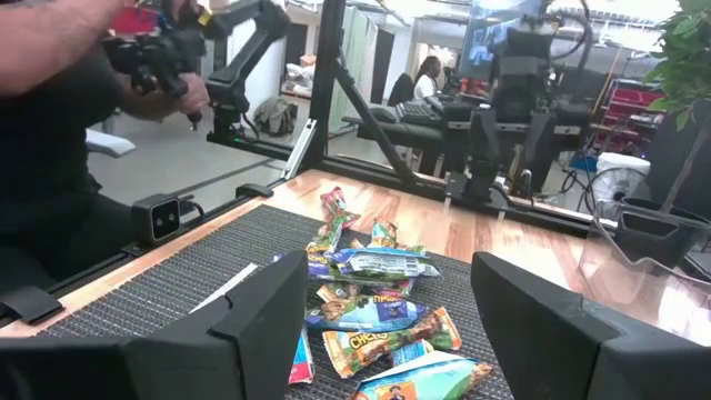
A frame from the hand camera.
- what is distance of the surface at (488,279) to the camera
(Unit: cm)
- roughly 9.5 centimetres
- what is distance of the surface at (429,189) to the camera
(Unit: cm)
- roughly 77.3 centimetres
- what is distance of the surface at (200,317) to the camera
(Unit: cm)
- roughly 6.6 centimetres
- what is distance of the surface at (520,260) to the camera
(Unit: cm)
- roughly 56.8 centimetres
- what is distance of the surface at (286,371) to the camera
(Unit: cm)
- roughly 8.6 centimetres
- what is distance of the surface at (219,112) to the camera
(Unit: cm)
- roughly 87.6 centimetres
